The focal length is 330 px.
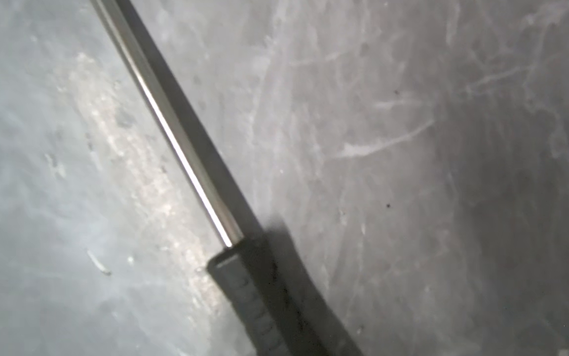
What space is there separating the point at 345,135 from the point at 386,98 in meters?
0.014

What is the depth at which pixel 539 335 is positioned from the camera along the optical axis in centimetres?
8.7

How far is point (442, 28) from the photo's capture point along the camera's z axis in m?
0.084

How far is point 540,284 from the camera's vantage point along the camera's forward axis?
86mm

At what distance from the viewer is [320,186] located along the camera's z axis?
8.9 centimetres

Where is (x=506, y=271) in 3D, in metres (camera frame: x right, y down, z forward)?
(0.065, 0.026, 0.087)

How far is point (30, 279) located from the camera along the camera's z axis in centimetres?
9.7

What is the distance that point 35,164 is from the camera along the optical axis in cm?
9.4

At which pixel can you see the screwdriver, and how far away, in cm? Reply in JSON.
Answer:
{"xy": [260, 306], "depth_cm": 8.3}

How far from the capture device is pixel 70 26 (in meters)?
0.091

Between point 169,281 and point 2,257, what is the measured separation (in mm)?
41

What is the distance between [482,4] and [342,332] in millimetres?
92

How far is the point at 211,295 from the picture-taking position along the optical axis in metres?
0.093

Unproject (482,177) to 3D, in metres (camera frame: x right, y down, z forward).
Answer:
(0.056, 0.000, 0.086)

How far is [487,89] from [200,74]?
7.5 cm
